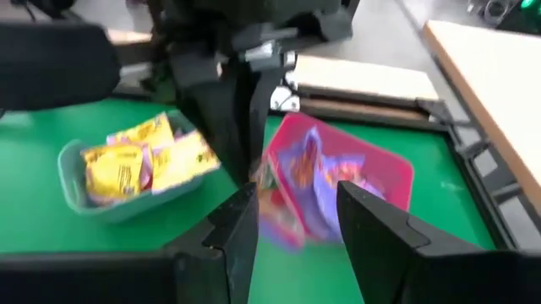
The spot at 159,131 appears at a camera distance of 37.5 cm.
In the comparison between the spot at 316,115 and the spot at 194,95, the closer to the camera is the spot at 194,95.
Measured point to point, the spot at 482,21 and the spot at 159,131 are 357.8 cm apart.
